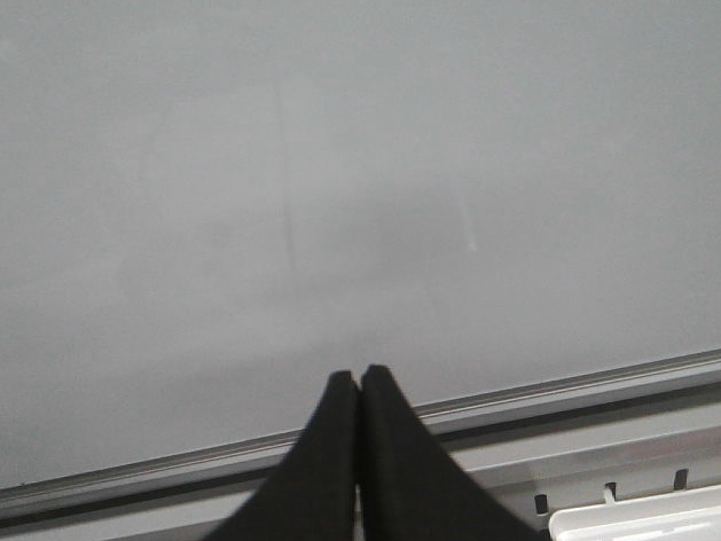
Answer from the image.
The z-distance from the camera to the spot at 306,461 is 80 mm.
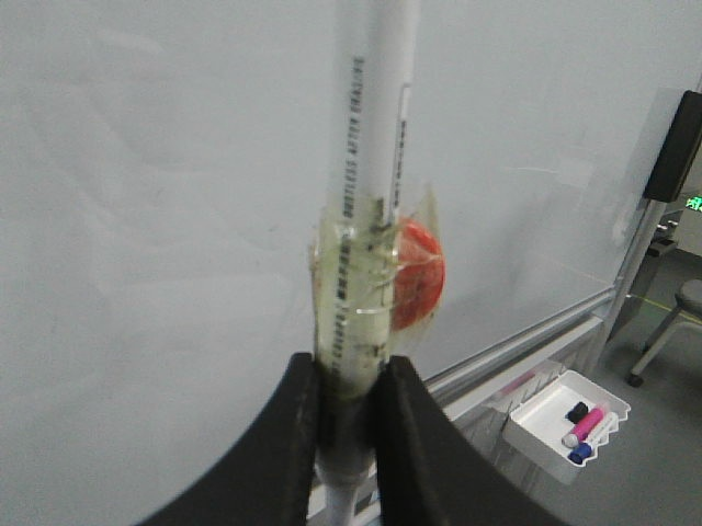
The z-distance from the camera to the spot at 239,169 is 169 mm.
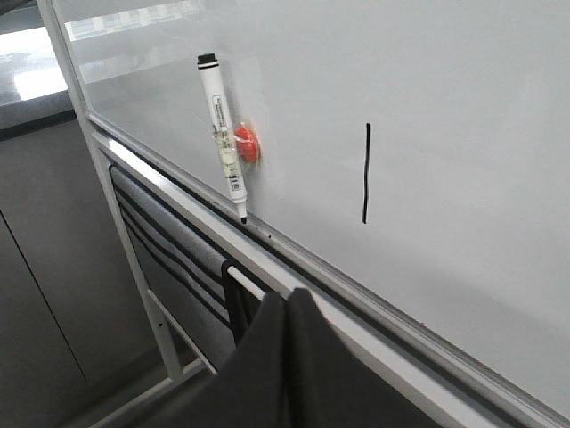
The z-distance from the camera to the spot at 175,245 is 632 mm.
